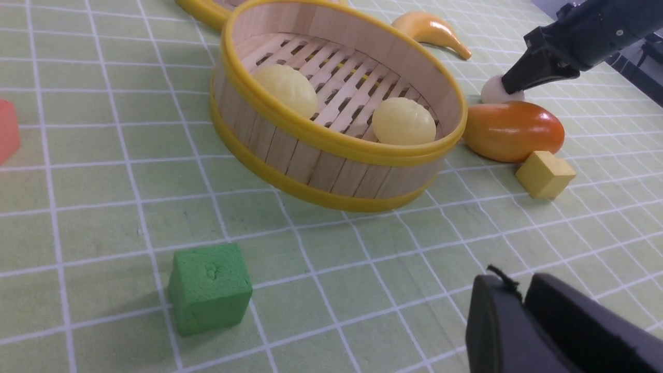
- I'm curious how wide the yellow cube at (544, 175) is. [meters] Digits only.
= 0.044
